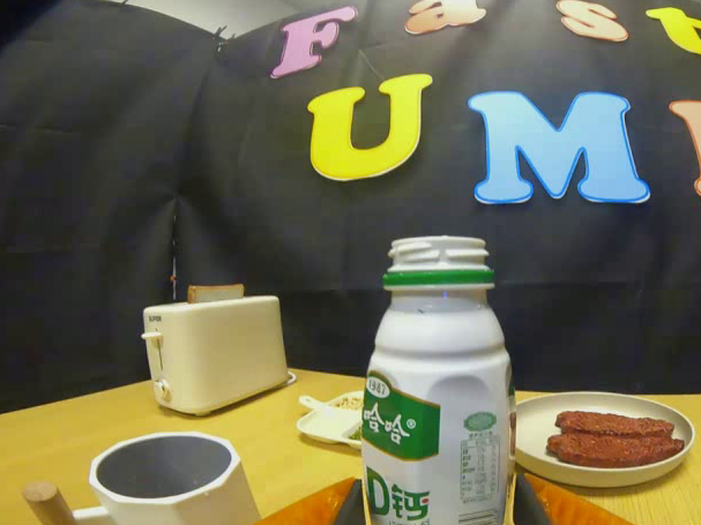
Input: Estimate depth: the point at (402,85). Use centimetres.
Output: 87.5
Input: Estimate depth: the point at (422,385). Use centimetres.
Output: 10.0
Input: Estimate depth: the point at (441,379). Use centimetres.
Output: 9.9
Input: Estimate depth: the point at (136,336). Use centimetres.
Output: 103.8
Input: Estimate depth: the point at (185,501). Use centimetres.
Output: 10.5
